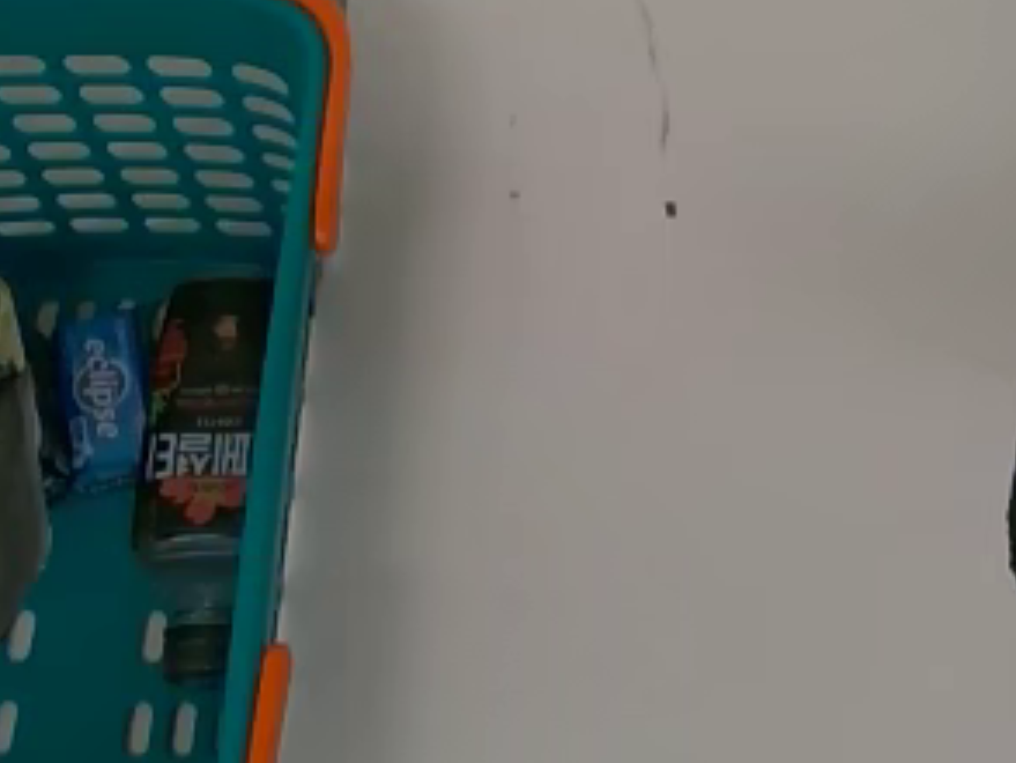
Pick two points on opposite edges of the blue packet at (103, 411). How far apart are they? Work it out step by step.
Actual size: about 7.8 cm
Edges: (94, 316), (111, 485)
Size in the image = sqrt((111 - 94)^2 + (485 - 316)^2) = 170 px
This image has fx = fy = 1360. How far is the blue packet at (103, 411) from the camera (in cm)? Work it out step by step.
Depth = focal length * actual size / size in the image = 1360 * 7.8 / 170 = 62.4 cm
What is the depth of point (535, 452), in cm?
45.8
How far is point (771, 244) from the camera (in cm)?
49.4
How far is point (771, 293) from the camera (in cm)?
48.6
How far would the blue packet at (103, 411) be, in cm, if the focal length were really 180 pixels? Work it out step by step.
Depth = focal length * actual size / size in the image = 180 * 7.8 / 170 = 8.3 cm
